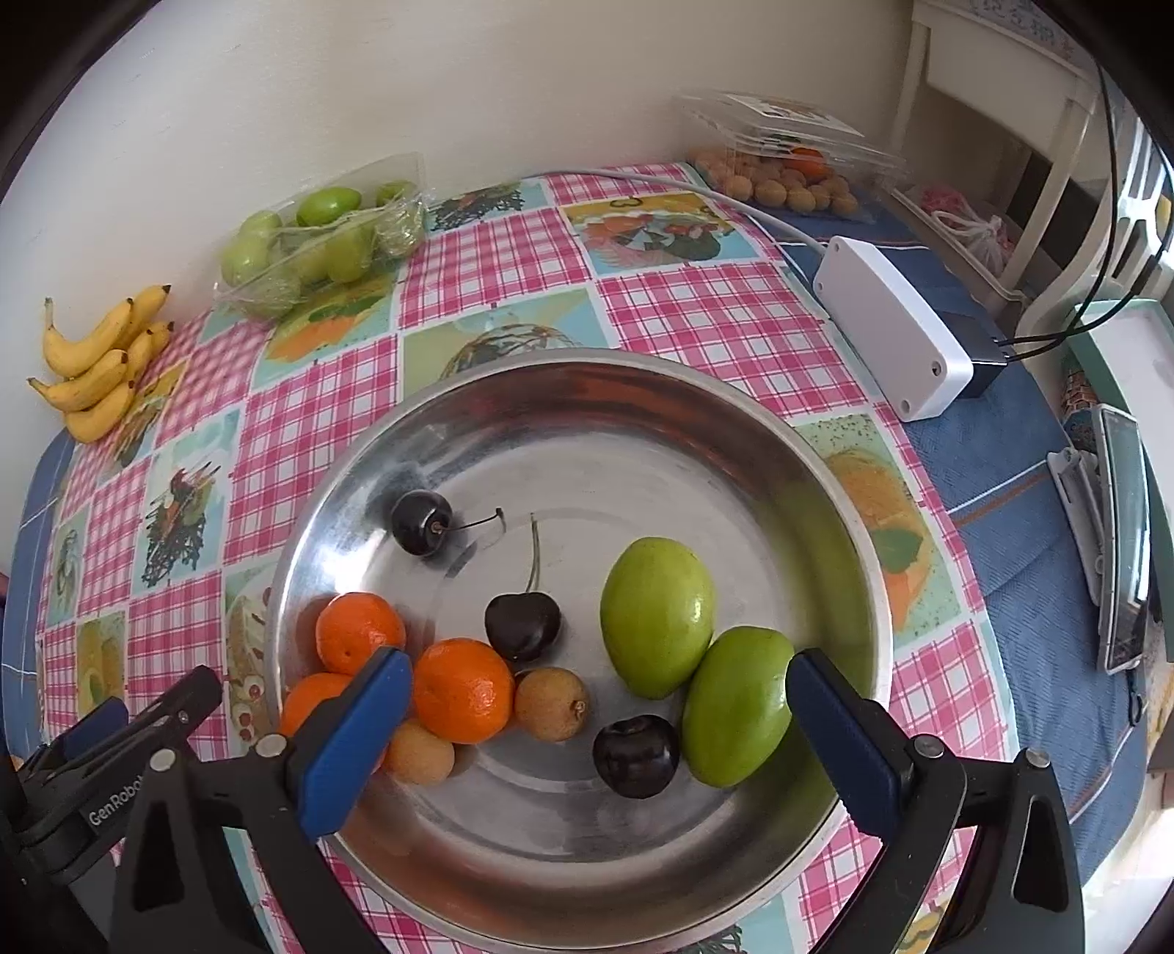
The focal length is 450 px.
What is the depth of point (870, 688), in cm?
12.1
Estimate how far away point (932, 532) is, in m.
0.17
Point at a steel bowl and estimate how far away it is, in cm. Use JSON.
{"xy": [519, 853], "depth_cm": 13.3}
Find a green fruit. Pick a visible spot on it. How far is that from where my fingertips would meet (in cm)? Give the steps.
Where the fingertips would meet: pixel (598, 641), depth ≈ 12.9 cm
Green fruit: pixel (658, 591), depth ≈ 13.8 cm
Forward = object depth - fingertip depth = 13.8 - 12.9 = 0.9 cm
Right of the fingertips ≈ 1.9 cm
Down from the fingertips ≈ -1.4 cm
Straight-line distance = √(forward² + right² + down²) = √(0.9² + 1.9² + (-1.4)²) = 2.5 cm
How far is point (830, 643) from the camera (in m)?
0.14
